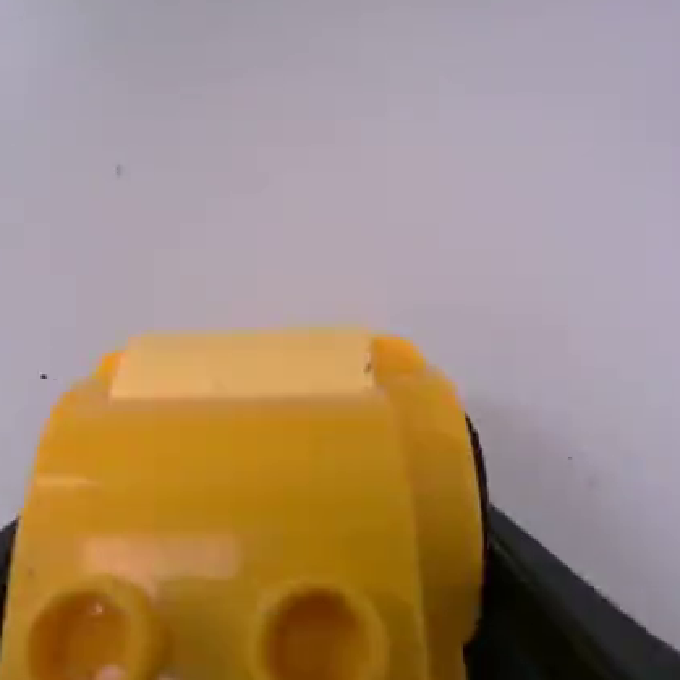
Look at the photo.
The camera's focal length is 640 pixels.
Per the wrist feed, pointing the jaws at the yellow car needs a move up.
